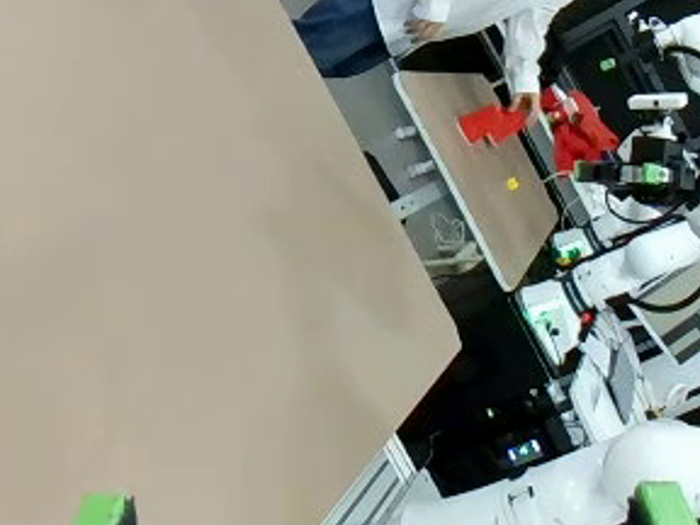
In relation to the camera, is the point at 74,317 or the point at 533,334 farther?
the point at 533,334

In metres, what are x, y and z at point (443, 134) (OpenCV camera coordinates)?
(0.254, -0.349, 2.383)

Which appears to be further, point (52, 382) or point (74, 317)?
point (74, 317)

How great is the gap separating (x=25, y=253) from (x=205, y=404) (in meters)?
0.187

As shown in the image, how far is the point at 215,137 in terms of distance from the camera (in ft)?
2.888

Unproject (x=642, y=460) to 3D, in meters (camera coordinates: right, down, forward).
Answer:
(0.336, 0.228, 0.960)

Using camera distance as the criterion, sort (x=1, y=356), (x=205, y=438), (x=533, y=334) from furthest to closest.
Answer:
(x=533, y=334)
(x=205, y=438)
(x=1, y=356)

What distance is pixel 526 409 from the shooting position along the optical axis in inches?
98.38

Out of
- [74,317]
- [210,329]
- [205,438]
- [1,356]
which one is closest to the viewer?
[1,356]

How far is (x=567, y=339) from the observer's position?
7.744 feet

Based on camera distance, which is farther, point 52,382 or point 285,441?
point 285,441

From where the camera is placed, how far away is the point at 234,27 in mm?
1057

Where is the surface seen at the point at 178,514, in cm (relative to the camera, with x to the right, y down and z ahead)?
(-11.9, 17.3, 58.4)

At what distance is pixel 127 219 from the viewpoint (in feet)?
2.270

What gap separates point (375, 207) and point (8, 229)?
0.687m

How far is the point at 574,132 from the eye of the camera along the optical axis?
4.126 meters

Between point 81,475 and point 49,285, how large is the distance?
0.134 metres

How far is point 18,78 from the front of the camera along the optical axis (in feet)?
2.109

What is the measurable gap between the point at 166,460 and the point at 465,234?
1.858m

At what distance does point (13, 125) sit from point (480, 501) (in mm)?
741

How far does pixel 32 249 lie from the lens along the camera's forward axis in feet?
1.898

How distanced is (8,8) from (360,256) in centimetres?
53.9

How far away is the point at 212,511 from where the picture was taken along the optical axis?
61.6cm
